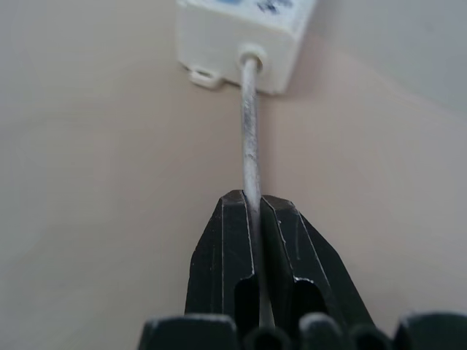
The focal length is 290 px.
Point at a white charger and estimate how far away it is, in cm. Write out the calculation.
Position in the image: (221, 33)
Edges: (177, 47), (300, 47)
Apparent span = 300 - 177 = 123 px
Real span ~ 5.5 cm
Distance from the camera = focal length * real span / apparent span = 290 * 5.5 / 123 = 13.0 cm
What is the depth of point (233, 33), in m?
0.125
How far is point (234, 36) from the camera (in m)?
0.126
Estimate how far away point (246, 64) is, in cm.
11.7
